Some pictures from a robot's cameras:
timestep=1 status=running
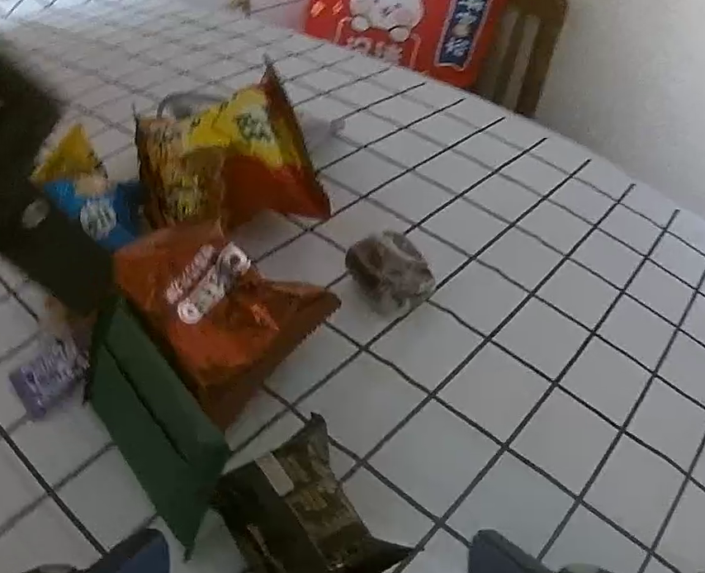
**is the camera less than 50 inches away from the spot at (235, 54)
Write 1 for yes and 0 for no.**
1

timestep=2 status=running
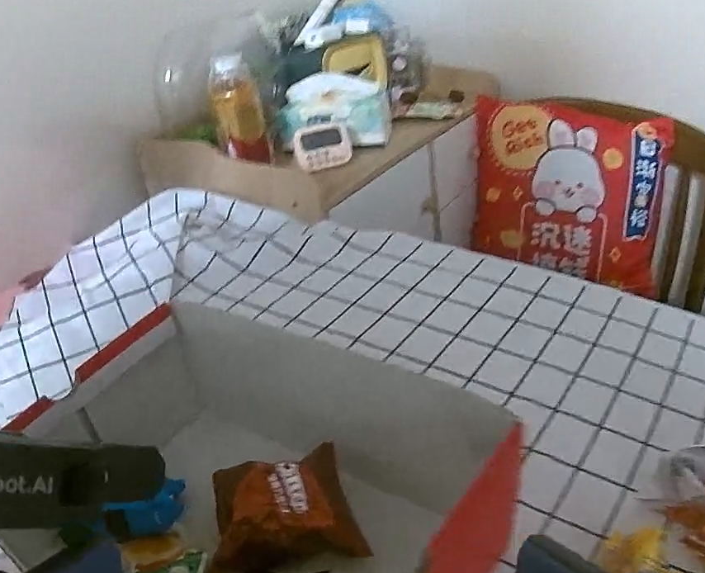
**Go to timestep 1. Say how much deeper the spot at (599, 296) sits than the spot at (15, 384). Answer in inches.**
3.4

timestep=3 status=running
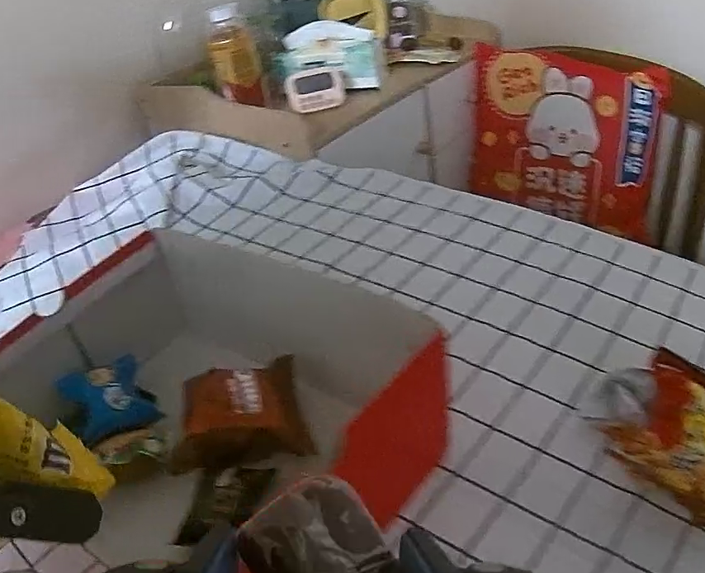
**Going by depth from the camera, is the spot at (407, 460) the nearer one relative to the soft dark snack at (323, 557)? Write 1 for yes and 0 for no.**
0

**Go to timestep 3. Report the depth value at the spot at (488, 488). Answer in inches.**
14.6

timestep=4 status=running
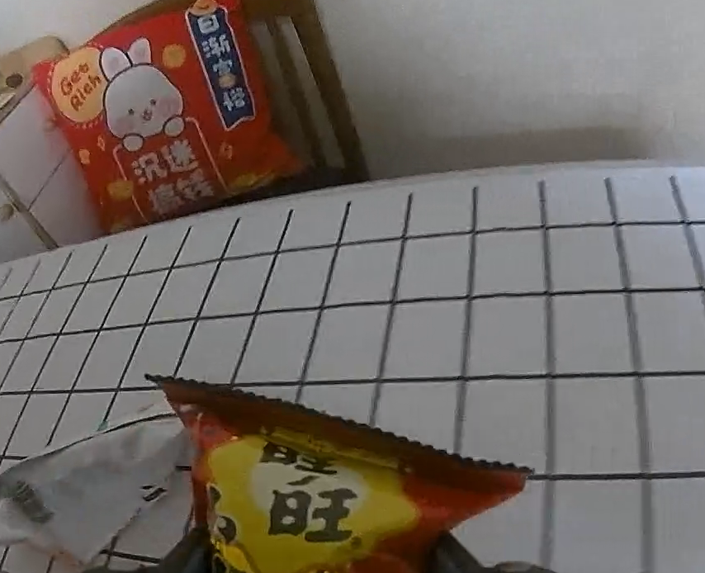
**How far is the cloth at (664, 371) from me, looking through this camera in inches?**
9.1

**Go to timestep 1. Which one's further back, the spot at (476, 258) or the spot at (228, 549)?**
spot at (476, 258)

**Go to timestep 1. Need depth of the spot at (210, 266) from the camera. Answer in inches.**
9.0

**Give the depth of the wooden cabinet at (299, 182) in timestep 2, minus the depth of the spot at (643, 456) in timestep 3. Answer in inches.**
17.2

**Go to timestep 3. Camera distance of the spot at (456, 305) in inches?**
20.7

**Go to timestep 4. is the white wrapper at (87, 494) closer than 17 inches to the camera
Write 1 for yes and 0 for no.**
1

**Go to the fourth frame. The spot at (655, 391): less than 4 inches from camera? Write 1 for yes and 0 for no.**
0

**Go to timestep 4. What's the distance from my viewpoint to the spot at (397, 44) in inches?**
36.6

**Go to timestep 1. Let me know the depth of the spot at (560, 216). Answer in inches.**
14.7

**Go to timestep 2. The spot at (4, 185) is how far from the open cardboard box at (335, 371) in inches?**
24.0

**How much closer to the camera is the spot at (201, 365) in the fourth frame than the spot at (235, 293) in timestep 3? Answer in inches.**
5.9

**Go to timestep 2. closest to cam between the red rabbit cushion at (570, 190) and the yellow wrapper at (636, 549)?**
yellow wrapper

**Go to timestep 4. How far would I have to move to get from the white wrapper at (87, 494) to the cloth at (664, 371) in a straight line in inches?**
10.3

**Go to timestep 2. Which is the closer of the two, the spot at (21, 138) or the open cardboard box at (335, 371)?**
open cardboard box at (335, 371)

